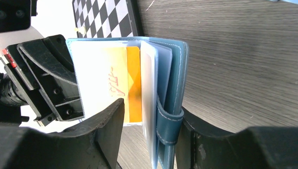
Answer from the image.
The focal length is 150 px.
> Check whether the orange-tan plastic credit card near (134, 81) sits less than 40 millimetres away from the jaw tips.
yes
